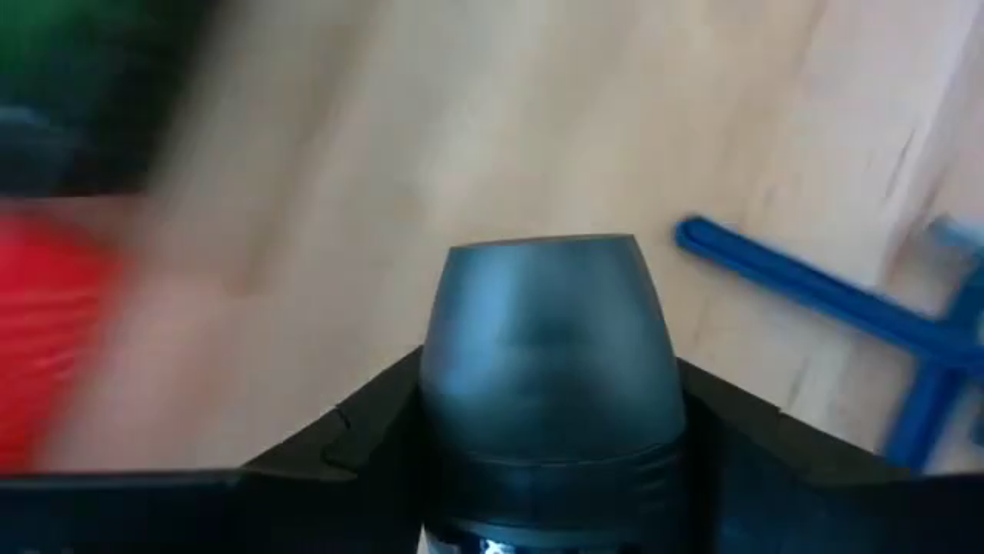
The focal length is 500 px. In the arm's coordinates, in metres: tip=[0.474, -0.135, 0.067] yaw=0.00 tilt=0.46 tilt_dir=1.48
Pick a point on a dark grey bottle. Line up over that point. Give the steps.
Dark grey bottle: pixel (549, 347)
Going straight down, the gripper lands at: (542, 368)
Offset right in the picture ≈ -0.004 m
Offset up in the picture ≈ 0.005 m
Picture right, in the arm's axes = (cos(yaw), sin(yaw)) = (cos(0.00), sin(0.00)) = (1.000, 0.000)
Picture up, in the arm's axes = (-sin(yaw), cos(yaw)) = (0.000, 1.000)
Move = offset right · picture right + offset up · picture up = -0.004 · (1.000, 0.000) + 0.005 · (0.000, 1.000) = (-0.004, 0.005) m
New position = tip + move = (0.474, -0.135) + (-0.004, 0.005) = (0.470, -0.130) m
Distance to move = √((-0.004)² + 0.005²) = 0.006 m
Lined up already (within 0.02 m)? 0.006 < 0.02, so yes
